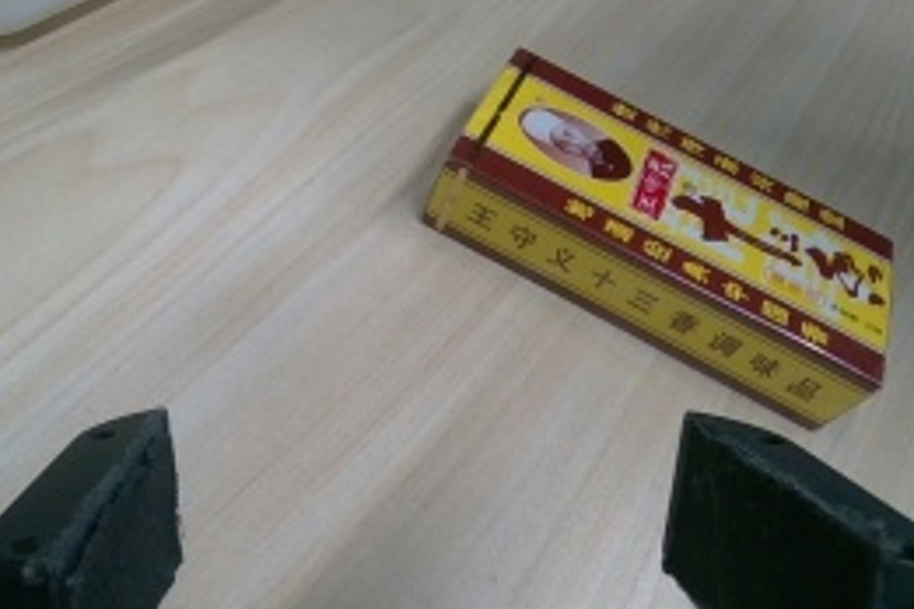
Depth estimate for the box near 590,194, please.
19.0 centimeters, roughly.
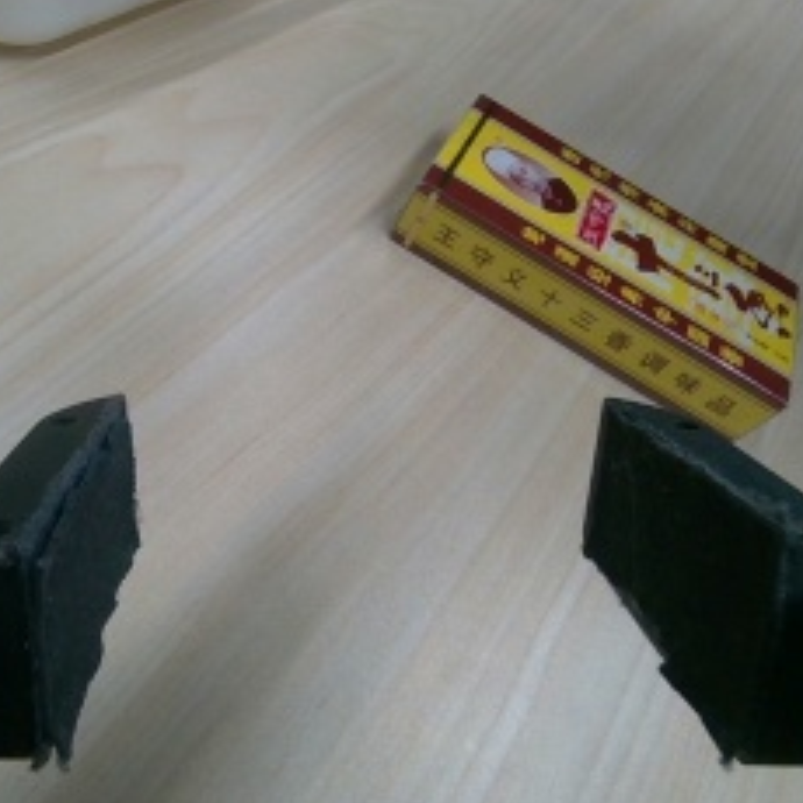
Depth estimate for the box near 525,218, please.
21.6 centimeters, roughly.
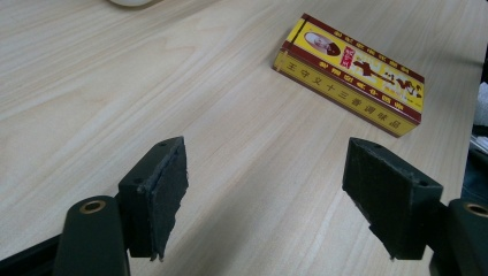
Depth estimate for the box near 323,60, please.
19.3 centimeters, roughly.
